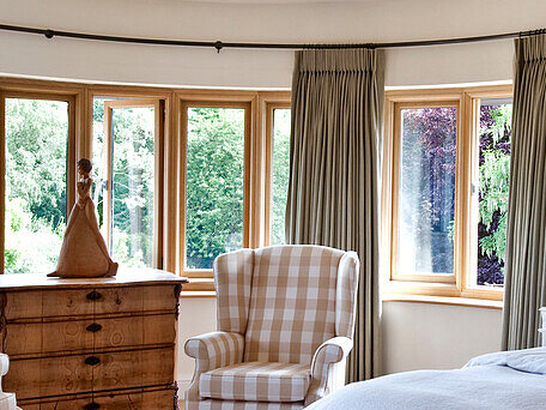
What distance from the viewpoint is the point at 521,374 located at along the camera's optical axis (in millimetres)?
3382

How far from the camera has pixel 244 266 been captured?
5.22 metres

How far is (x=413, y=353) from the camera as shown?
235 inches

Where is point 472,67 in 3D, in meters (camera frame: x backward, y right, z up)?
(-5.69, 1.25, 0.86)

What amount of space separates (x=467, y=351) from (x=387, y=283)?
2.51 ft

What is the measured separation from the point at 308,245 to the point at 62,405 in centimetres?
176

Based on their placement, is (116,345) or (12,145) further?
(12,145)

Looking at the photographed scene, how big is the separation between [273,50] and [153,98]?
87cm

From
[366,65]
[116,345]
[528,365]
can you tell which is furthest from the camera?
[366,65]

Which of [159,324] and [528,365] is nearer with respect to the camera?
[528,365]

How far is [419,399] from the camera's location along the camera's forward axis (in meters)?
2.95

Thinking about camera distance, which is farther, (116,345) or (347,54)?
(347,54)

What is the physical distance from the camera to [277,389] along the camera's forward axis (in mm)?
4455

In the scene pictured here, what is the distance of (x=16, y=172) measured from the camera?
19.8 feet

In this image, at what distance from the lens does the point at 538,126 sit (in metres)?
5.22

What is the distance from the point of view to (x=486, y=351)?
5.65m

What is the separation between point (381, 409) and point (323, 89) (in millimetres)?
3426

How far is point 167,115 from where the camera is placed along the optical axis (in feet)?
20.9

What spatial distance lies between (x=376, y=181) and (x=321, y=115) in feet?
1.89

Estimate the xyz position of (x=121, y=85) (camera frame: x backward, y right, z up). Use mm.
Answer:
(-6218, -982, 774)

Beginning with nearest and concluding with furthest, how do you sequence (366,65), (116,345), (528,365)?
(528,365), (116,345), (366,65)

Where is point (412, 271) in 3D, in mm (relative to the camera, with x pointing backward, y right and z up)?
(-6182, 961, -456)

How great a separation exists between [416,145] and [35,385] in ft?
9.58
